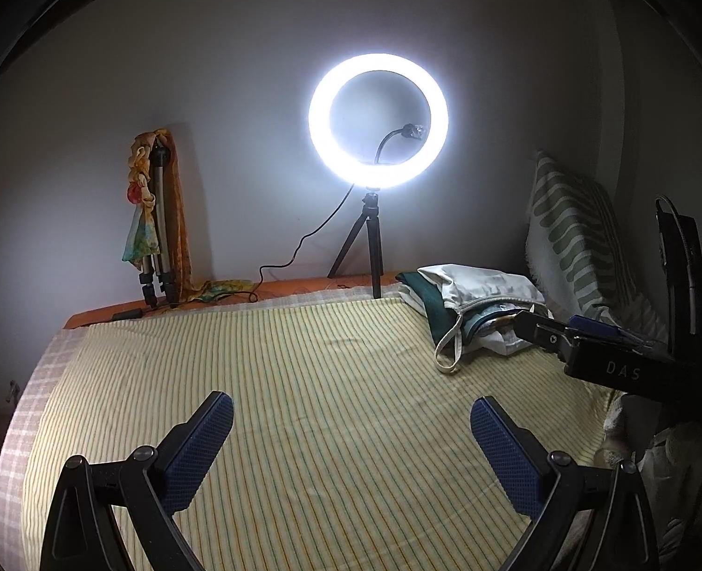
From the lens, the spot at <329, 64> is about 43cm away.
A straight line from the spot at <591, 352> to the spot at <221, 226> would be 58cm long.
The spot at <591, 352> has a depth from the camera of 10cm.
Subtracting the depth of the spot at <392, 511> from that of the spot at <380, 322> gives 28cm.
